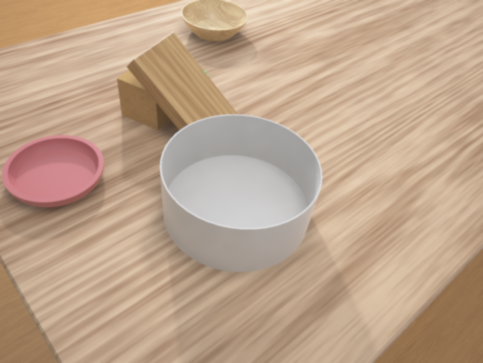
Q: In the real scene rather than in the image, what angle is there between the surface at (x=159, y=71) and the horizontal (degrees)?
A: 40 deg
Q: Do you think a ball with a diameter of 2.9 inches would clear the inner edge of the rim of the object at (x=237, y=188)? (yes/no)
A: Yes
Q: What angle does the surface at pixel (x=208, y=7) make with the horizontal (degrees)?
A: 58 deg
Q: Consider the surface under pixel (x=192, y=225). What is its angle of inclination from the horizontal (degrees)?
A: 90 deg
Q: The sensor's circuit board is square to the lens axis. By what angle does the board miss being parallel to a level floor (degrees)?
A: 44 deg
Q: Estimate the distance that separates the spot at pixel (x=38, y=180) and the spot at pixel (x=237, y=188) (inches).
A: 7.6 inches
